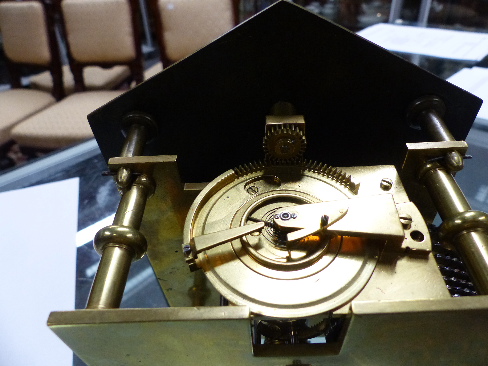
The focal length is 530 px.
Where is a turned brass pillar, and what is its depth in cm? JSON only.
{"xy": [124, 222], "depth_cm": 19.2}
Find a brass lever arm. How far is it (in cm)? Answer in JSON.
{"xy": [341, 223], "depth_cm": 18.3}
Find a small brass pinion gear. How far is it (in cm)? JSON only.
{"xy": [284, 143], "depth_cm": 20.6}
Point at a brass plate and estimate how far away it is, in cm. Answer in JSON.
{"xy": [276, 277], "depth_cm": 17.9}
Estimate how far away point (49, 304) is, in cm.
27.5
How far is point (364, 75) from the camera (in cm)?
23.0
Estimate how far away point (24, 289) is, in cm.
28.4
